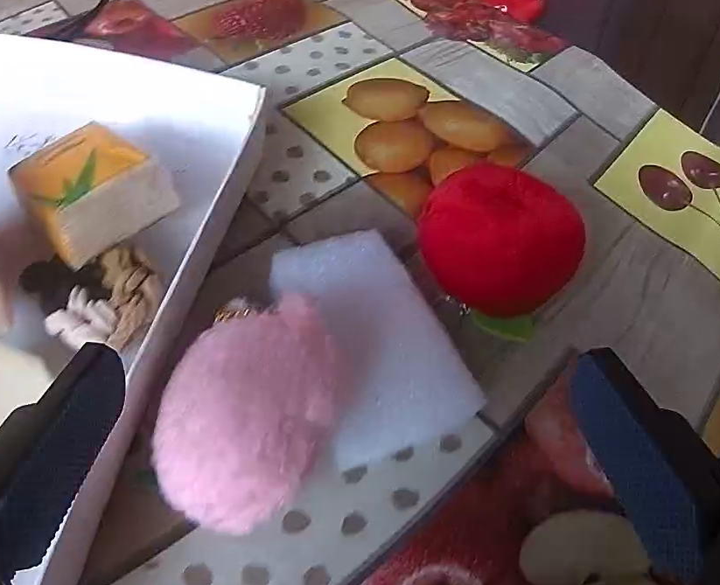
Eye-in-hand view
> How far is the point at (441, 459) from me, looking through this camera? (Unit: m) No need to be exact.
Approximately 0.19 meters.
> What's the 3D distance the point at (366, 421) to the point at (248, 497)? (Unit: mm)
They're about 51 millimeters apart.
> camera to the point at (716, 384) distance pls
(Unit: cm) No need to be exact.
It's about 22 centimeters away.
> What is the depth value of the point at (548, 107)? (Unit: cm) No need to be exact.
About 32 centimeters from the camera.
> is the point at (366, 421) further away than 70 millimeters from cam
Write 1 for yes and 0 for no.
1
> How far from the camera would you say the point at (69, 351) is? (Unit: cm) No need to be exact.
Around 19 centimeters.
